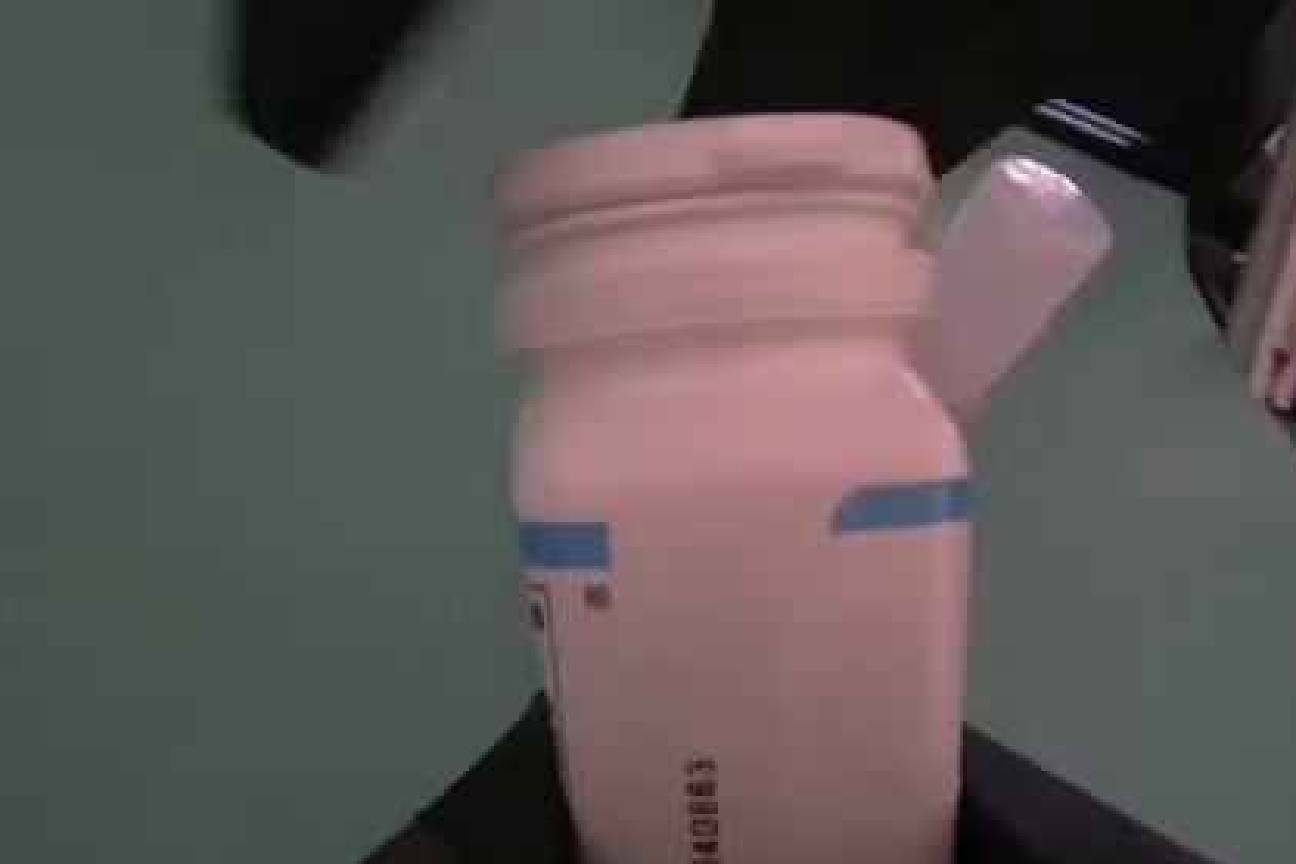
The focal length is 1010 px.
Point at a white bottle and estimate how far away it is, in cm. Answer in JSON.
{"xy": [738, 449], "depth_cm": 6.8}
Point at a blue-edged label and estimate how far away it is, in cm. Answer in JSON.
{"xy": [896, 508], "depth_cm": 7.1}
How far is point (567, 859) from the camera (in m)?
0.078
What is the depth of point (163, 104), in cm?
21.1
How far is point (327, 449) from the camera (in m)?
0.178
